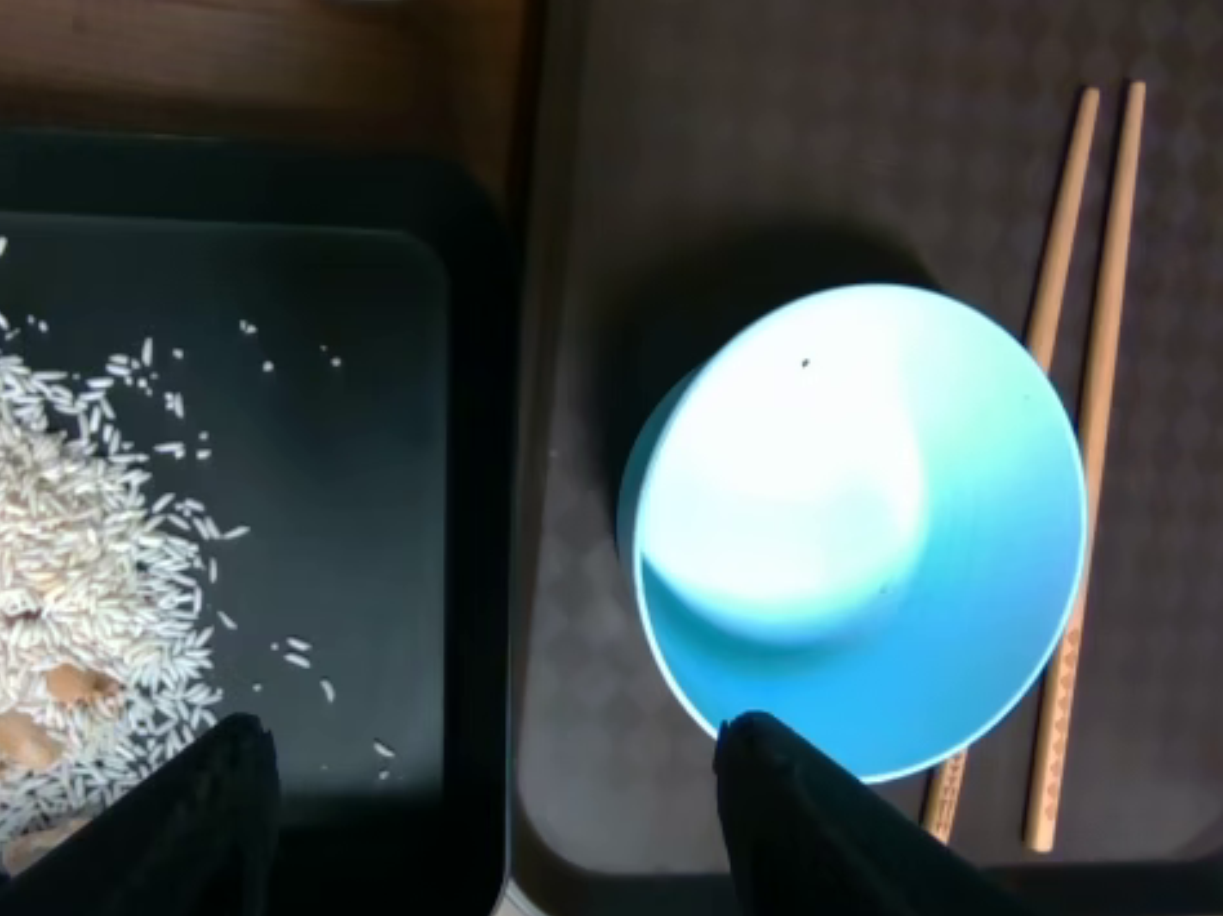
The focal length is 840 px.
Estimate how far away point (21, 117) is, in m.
0.20
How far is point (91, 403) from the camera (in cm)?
20.4
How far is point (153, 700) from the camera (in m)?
0.21
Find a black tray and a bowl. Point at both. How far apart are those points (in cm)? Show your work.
Black tray: at (184, 238), depth ≈ 20.5 cm
Bowl: at (855, 496), depth ≈ 24.6 cm
Difference across the image ≈ 19.4 cm
Depth difference = 24.6 - 20.5 = 4.1 cm
Total distance = √(difference across the image² + depth difference²) = √(19.4² + 4.1²) = 19.8 cm
